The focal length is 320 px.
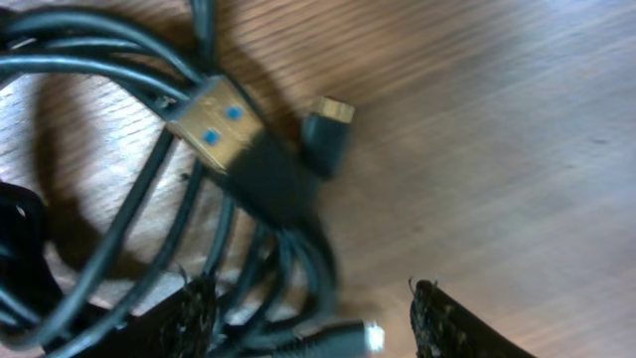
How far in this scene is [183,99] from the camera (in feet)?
0.278

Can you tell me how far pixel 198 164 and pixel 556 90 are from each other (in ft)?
0.441

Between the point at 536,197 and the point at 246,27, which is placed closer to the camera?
the point at 246,27

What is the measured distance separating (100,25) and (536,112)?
0.147 m

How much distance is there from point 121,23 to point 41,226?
0.252 ft

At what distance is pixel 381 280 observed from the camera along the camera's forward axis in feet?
0.458

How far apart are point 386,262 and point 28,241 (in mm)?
130

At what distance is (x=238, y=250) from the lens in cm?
12.4

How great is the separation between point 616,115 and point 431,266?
3.75 inches

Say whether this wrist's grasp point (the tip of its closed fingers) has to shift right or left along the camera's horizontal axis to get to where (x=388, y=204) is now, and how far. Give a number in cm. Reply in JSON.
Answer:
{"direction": "right", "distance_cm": 2.8}

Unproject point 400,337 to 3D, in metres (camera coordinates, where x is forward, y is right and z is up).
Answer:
(0.152, 0.039, -0.075)

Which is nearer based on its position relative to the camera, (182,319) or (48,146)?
(182,319)

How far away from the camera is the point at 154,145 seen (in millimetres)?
109

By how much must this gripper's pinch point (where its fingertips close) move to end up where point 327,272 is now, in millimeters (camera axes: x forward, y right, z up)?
(25, 4, -1)

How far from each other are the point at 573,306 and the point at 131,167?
0.211 meters

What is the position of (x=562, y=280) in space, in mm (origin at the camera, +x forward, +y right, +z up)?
(154, 118, -49)

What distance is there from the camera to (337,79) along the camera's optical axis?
0.110 meters

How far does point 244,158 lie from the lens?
92 mm

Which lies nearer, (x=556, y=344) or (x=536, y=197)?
(x=536, y=197)

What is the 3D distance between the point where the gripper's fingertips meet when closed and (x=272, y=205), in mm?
29

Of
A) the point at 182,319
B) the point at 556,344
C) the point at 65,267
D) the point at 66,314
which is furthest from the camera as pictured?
the point at 556,344

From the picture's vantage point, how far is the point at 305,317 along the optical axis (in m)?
0.128

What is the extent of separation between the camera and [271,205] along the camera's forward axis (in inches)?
3.86

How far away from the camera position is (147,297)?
12.8 cm

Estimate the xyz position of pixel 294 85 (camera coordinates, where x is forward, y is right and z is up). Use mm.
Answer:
(109, -8, 32)

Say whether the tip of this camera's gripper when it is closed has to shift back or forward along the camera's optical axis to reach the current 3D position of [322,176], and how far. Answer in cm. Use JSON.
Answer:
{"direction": "forward", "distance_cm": 1.8}

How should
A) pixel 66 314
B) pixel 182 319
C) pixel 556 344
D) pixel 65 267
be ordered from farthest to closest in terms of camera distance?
pixel 556 344 > pixel 65 267 > pixel 66 314 > pixel 182 319
